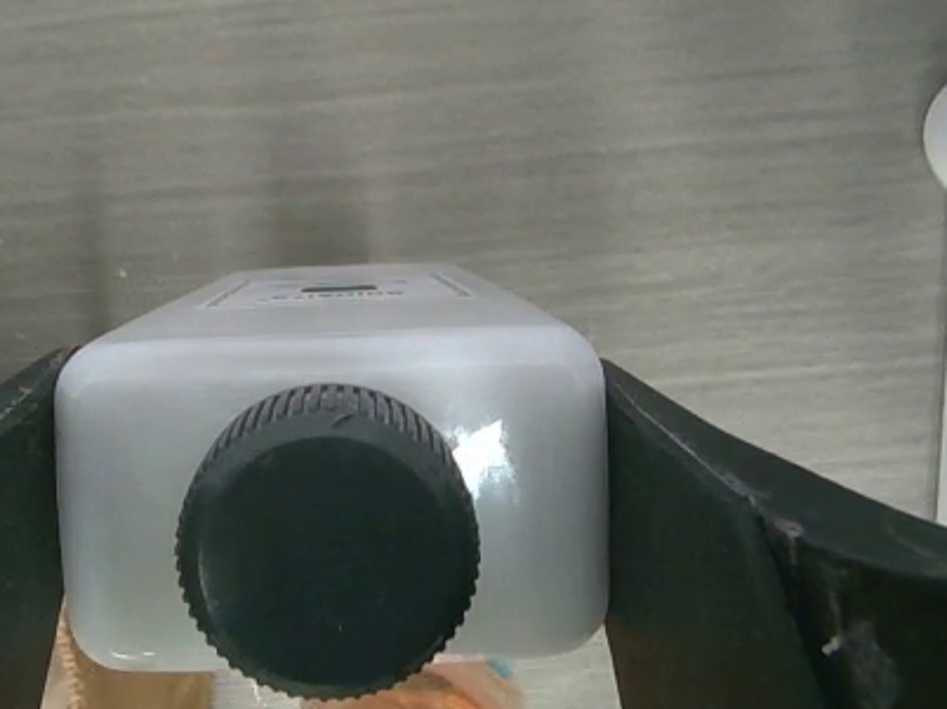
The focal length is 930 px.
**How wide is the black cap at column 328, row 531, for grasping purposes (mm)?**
34 millimeters

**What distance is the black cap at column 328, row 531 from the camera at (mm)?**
104 millimeters

